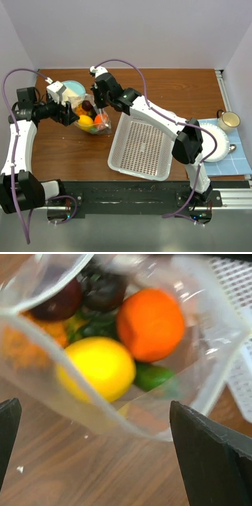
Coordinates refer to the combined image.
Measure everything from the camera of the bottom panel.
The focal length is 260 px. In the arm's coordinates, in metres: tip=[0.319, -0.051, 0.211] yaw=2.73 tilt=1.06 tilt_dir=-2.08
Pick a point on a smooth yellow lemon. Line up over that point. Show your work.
Smooth yellow lemon: pixel (94, 368)
Where the gripper would land: (74, 413)
Offset right in the picture ~ 0.010 m
Offset up in the picture ~ 0.037 m
Picture right, in the arm's axes = (cos(yaw), sin(yaw)) = (cos(2.73), sin(2.73)) = (-0.916, 0.400)
Picture up, in the arm's axes = (-sin(yaw), cos(yaw)) = (-0.400, -0.916)
Move = offset right * picture right + offset up * picture up = 0.010 * (-0.916, 0.400) + 0.037 * (-0.400, -0.916) = (-0.024, -0.030) m
Goal = tip + move = (0.319, -0.051) + (-0.024, -0.030) = (0.295, -0.081) m
Length of the move = sqrt((-0.024)**2 + (-0.030)**2) = 0.038 m
Lined up already (within 0.02 m)? 0.038 >= 0.02, so no
